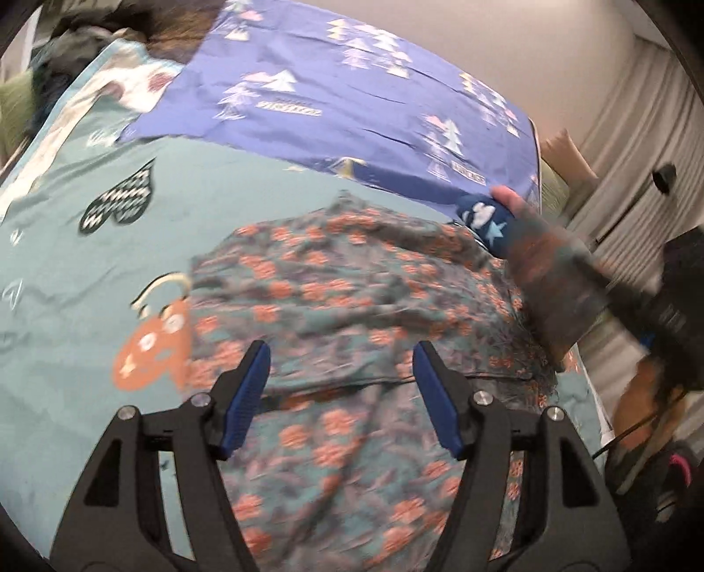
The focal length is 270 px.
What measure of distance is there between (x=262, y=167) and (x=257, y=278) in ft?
0.73

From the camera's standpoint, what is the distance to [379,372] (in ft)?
0.64

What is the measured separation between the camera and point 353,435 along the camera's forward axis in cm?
15.4

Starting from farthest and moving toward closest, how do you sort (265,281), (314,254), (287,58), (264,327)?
(287,58), (314,254), (265,281), (264,327)

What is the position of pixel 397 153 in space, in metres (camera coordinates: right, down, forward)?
(0.149, -0.327, 0.642)

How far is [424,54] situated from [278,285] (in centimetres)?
114.0

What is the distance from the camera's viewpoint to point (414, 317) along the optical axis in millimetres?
238

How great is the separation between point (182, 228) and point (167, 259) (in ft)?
0.16

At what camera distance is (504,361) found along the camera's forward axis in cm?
25.5

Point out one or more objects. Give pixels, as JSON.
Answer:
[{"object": "teal quilt", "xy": [88, 273]}]

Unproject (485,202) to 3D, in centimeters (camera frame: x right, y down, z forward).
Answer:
(32.0, -16.8, 52.0)

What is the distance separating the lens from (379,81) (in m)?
0.72

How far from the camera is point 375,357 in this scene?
0.669 ft

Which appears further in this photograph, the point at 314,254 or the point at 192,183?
the point at 192,183

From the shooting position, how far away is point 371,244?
1.005ft

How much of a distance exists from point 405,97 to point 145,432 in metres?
0.98

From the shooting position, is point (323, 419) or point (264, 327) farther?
point (264, 327)

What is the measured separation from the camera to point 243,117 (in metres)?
0.54
